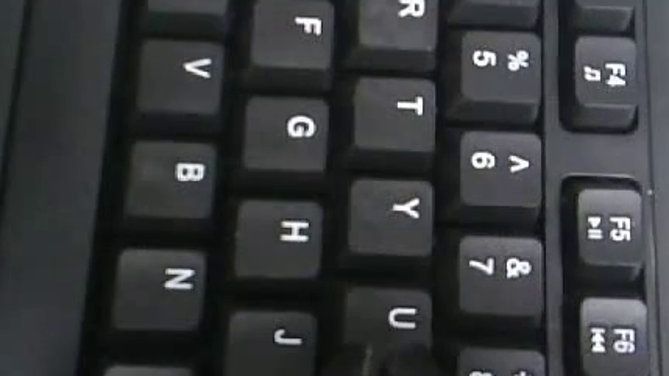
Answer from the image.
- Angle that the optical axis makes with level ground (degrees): 77°
